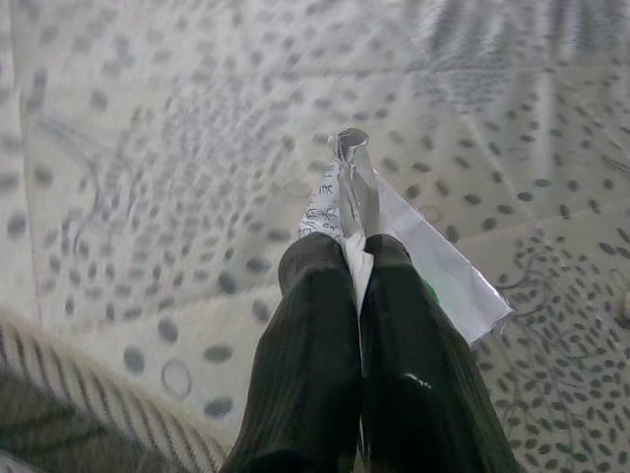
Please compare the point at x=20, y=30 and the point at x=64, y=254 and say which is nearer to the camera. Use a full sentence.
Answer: Of the point at x=64, y=254 and the point at x=20, y=30, the one nearer the lens is the point at x=64, y=254.
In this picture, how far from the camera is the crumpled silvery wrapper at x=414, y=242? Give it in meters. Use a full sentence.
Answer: The crumpled silvery wrapper at x=414, y=242 appears at a camera distance of 0.14 m.
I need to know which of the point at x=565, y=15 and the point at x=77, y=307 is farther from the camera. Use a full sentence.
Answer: As for the point at x=565, y=15 and the point at x=77, y=307, the farther away is the point at x=565, y=15.
